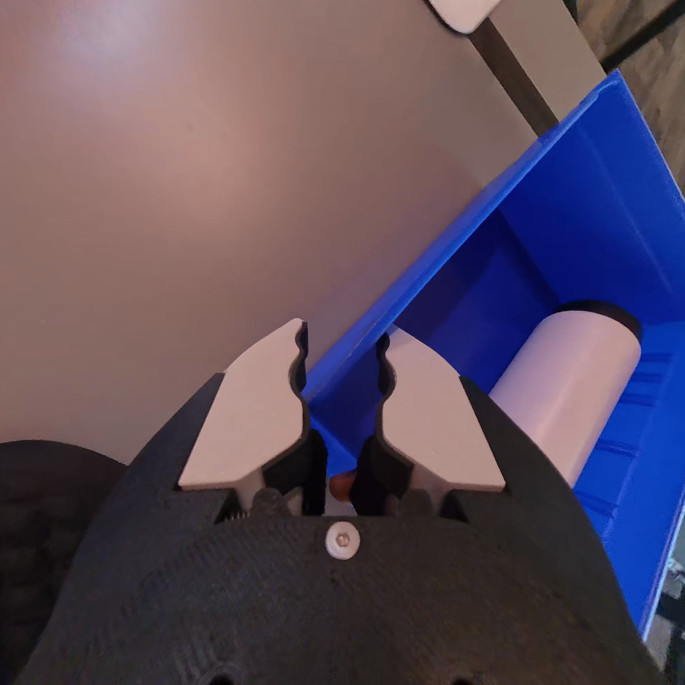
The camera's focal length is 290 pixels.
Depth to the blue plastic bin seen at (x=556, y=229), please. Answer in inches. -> Estimated at 10.2 in.
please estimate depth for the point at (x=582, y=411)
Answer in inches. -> 7.7 in, roughly.
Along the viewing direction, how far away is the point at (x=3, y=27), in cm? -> I'd say 14.7 cm.
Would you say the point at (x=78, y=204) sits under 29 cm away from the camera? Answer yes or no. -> Yes
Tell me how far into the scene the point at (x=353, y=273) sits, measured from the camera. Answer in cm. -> Approximately 21.4 cm.
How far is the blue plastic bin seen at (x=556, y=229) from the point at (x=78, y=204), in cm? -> Roughly 35.2 cm in a straight line.
